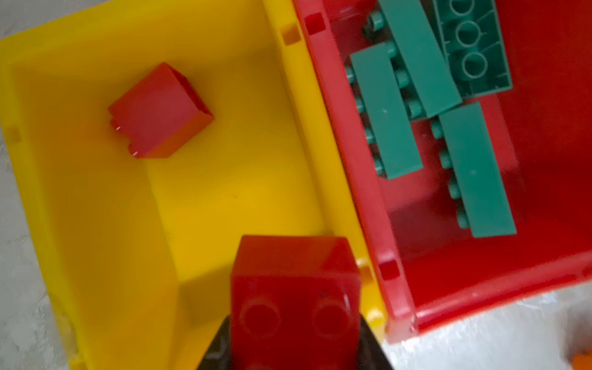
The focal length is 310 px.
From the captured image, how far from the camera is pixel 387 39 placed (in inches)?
6.14

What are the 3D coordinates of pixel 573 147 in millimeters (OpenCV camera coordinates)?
(132, -18, 147)

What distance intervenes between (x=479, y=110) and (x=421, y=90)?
2.9 centimetres

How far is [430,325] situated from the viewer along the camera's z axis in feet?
0.545

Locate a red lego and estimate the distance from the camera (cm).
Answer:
(295, 302), 7.4 cm

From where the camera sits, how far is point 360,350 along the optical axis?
8.1cm

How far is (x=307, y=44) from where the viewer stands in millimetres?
111

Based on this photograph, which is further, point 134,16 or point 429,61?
point 429,61

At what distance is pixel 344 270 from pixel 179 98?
124 mm

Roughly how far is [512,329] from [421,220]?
0.086m

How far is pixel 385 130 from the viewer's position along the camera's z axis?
0.509 ft

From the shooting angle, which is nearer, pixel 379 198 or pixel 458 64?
pixel 379 198

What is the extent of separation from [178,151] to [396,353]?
0.180 metres

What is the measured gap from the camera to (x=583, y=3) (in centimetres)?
11.7

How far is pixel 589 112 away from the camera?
133 mm

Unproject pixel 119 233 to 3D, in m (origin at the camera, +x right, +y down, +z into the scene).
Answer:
(-0.087, 0.021, 0.154)

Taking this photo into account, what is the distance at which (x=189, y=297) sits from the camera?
199 mm

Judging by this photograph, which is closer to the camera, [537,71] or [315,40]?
[315,40]
